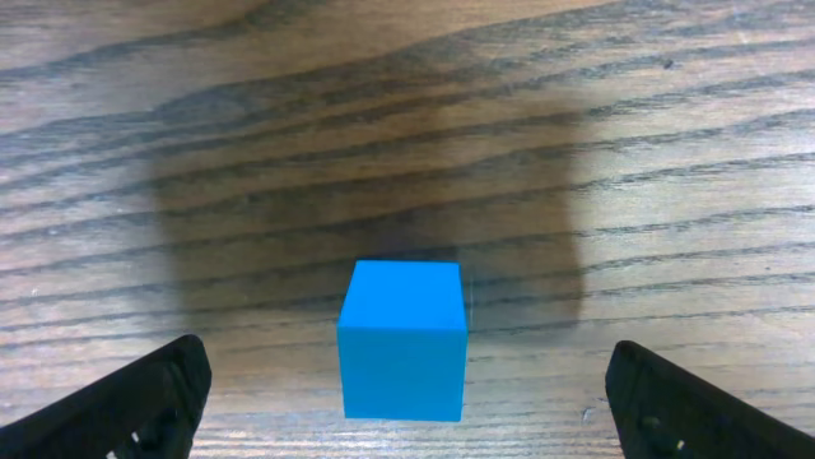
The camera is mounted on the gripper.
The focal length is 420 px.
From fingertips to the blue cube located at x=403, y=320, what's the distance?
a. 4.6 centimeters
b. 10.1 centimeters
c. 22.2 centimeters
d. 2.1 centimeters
d. 2.1 centimeters

